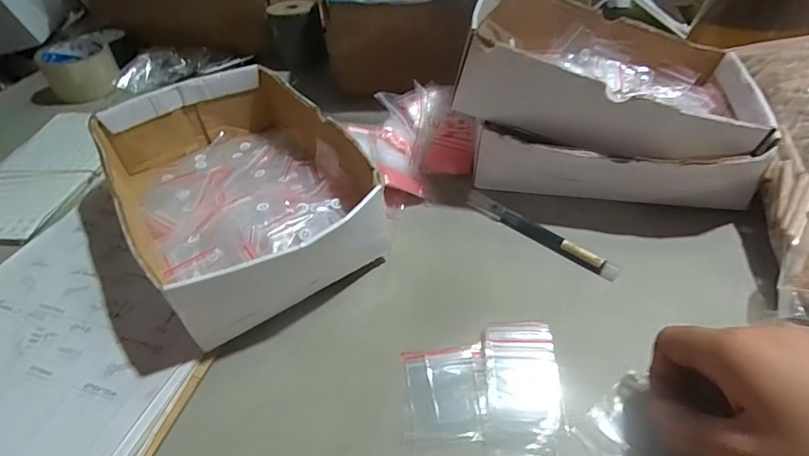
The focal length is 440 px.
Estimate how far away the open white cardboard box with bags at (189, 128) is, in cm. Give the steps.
Edges: (173, 84), (294, 305)
Real size parallel to the image plane ≈ 20.7 cm
Size in pixels = sqrt((294 - 173)^2 + (305 - 84)^2) = 252 px
Distance = focal length * real size / size in pixels = 440 * 20.7 / 252 = 36.1 cm
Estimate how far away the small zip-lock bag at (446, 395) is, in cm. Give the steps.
Edges: (441, 348), (441, 445)
Real size parallel to the image plane ≈ 5.9 cm
Size in pixels = 445 - 348 = 97 px
Distance = focal length * real size / size in pixels = 440 * 5.9 / 97 = 26.8 cm
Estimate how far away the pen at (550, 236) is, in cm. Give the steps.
Edges: (467, 196), (617, 276)
Real size parallel to the image plane ≈ 14.1 cm
Size in pixels = sqrt((617 - 467)^2 + (276 - 196)^2) = 170 px
Distance = focal length * real size / size in pixels = 440 * 14.1 / 170 = 36.5 cm
